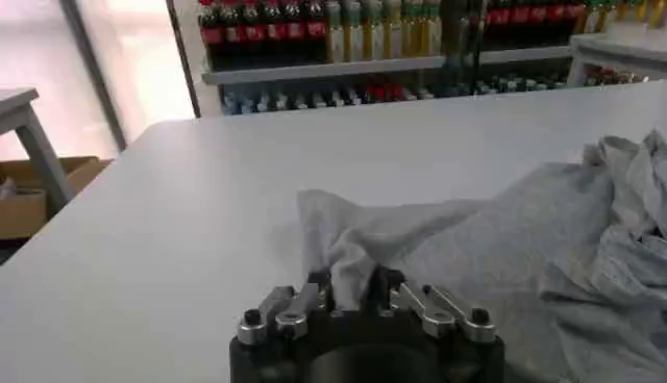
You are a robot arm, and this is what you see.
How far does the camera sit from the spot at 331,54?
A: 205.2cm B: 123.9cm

B

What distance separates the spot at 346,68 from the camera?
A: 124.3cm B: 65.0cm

A

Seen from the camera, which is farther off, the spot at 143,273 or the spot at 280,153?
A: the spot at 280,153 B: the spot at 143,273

A

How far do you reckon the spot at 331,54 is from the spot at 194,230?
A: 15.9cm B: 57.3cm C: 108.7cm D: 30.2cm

C

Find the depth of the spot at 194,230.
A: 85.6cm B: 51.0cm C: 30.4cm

C

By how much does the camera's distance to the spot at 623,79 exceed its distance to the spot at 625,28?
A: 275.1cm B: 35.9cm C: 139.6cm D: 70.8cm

B

